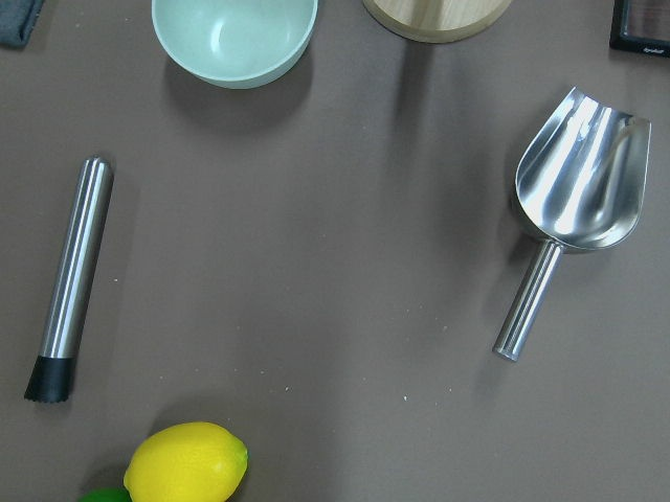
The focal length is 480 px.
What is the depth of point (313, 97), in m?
0.433
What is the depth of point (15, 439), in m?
0.407
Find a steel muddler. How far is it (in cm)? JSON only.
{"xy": [70, 271], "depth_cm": 40.3}
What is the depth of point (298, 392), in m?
0.399
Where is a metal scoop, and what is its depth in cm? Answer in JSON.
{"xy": [570, 200], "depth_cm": 38.4}
